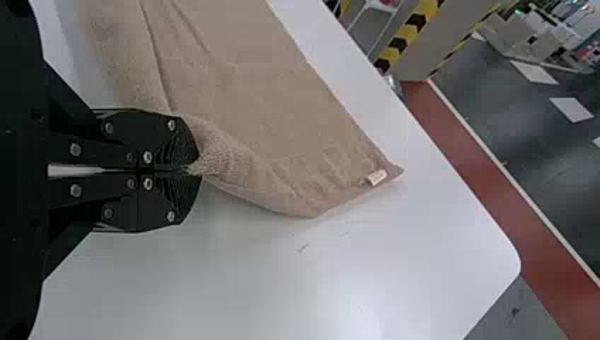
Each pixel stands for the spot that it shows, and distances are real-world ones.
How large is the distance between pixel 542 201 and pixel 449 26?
5.604 feet

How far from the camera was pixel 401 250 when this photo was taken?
32.4 cm

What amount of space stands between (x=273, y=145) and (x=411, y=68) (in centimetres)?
256.0

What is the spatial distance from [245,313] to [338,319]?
0.078 metres

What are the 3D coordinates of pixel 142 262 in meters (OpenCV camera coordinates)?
(-0.112, 0.065, 0.211)

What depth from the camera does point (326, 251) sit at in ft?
0.921

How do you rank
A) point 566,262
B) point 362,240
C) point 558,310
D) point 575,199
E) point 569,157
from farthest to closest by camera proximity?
point 569,157, point 575,199, point 566,262, point 558,310, point 362,240

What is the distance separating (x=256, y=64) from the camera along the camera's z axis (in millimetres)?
378

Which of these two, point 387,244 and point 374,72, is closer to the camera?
point 387,244

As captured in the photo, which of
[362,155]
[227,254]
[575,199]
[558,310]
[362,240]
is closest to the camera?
[227,254]

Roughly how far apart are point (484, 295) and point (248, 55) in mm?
392

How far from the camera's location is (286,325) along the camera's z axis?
22.9cm

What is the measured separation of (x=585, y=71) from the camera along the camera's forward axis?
9.977 m

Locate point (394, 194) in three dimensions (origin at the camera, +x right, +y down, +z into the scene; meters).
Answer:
(0.108, 0.032, 0.372)

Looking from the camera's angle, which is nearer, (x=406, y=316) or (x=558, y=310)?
(x=406, y=316)

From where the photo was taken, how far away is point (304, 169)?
0.317 metres

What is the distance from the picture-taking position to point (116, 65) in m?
0.273

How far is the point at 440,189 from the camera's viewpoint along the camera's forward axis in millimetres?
426

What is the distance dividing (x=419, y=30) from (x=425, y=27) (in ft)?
0.403

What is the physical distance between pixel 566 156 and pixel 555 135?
42.9 cm

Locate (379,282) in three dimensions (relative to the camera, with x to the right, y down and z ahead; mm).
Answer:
(71, 107, 288)

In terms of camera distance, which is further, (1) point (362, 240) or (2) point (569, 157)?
(2) point (569, 157)

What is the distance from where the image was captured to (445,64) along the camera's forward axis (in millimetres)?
3554
